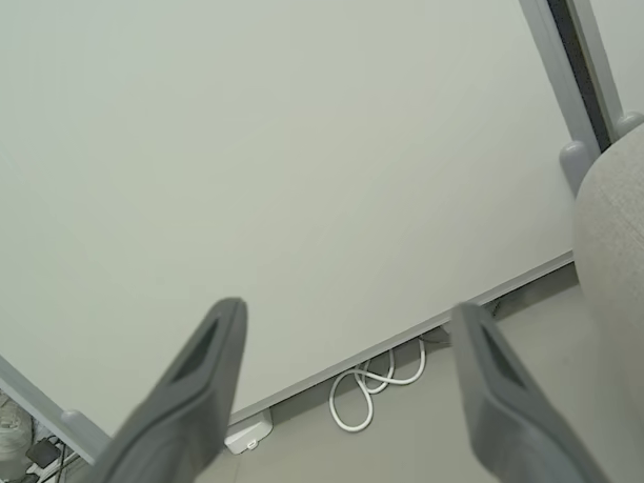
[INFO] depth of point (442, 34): 64.2cm
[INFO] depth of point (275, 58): 66.1cm
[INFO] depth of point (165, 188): 73.9cm
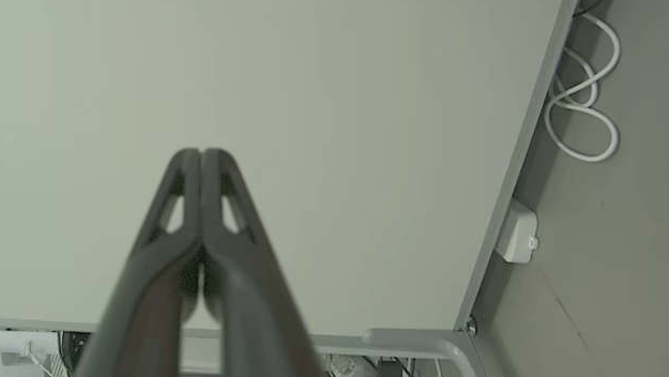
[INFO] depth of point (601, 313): 81.2cm
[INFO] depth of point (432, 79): 76.7cm
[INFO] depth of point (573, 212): 86.2cm
